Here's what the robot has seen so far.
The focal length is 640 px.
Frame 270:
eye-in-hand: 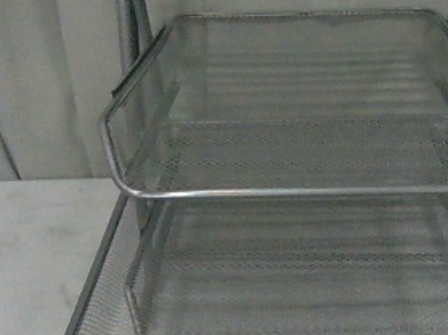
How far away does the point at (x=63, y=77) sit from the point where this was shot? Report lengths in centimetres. 67.8 centimeters.
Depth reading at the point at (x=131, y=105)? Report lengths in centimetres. 44.6 centimeters.
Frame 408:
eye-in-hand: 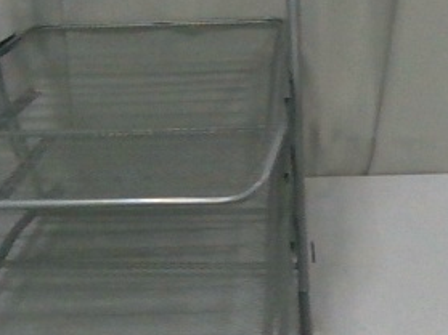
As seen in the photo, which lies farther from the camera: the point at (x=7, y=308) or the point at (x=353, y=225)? The point at (x=353, y=225).
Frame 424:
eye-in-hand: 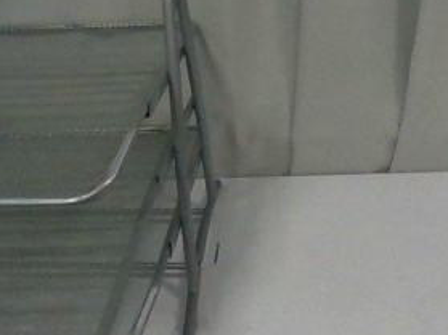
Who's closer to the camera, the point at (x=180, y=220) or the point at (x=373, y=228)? The point at (x=180, y=220).
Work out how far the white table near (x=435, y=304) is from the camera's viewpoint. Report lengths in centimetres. 51.4 centimeters.
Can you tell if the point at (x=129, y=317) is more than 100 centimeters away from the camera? Nope.
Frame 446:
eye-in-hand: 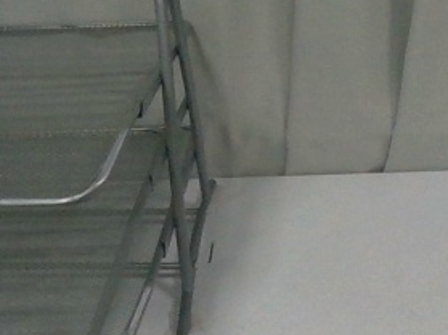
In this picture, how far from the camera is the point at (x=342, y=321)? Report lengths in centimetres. 50.1 centimeters.
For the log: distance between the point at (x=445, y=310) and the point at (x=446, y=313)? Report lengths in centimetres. 0.5 centimeters.
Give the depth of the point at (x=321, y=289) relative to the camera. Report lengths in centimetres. 53.8 centimeters.
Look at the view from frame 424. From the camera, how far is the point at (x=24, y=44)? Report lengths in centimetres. 66.0 centimeters.
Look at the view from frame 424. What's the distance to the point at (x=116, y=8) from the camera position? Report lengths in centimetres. 64.2 centimeters.
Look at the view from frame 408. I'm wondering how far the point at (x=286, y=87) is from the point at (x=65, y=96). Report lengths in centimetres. 27.1 centimeters.
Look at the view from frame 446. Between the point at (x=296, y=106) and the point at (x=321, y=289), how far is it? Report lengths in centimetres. 22.0 centimeters.
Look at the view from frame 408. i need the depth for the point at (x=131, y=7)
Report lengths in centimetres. 64.2 centimeters.
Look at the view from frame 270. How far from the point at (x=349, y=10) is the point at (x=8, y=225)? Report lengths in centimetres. 39.9 centimeters.
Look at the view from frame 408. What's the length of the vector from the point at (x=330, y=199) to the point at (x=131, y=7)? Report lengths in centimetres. 27.7 centimeters.
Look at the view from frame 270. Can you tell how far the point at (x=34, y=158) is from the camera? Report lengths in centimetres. 71.9 centimeters.
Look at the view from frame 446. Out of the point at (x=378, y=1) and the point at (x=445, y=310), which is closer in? The point at (x=445, y=310).
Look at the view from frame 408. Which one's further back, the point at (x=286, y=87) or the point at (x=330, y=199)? The point at (x=330, y=199).
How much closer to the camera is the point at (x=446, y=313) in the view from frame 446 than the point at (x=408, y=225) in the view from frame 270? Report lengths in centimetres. 10.1 centimeters.
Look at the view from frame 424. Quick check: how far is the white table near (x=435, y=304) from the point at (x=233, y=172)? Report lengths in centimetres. 29.0 centimeters.
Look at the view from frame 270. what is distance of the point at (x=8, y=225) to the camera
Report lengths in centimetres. 65.1 centimeters.
